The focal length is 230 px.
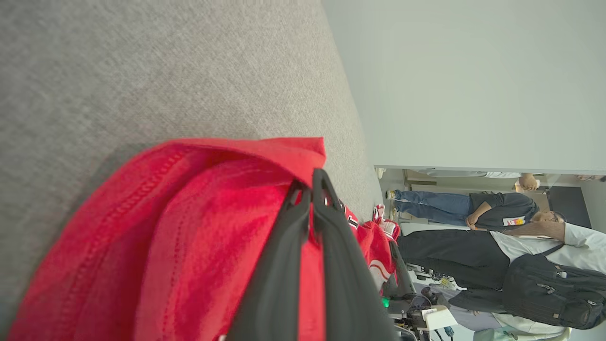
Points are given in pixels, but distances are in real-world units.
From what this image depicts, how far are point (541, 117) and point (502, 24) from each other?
265 mm

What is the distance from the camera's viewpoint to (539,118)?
1.799 feet

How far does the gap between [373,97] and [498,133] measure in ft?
1.164

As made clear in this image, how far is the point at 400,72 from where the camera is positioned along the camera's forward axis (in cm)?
61.8

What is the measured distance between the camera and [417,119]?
703 mm

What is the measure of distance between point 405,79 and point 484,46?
18.3 centimetres

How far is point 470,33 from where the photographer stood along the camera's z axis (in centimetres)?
48.9

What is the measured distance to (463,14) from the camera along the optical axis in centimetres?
46.8

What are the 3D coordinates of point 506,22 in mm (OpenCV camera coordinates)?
(409, -288, 443)

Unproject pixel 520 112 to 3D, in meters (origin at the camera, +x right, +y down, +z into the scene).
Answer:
(0.542, -0.132, 0.559)

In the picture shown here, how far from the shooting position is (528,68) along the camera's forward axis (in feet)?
1.587

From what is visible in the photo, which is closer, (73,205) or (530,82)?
(73,205)

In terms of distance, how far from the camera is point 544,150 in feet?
1.964

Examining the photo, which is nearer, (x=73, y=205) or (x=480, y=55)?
(x=73, y=205)

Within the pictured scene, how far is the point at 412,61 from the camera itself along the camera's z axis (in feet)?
1.917

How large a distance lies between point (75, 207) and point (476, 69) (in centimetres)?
71.2

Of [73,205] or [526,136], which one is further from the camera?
[526,136]

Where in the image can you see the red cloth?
[189,227]
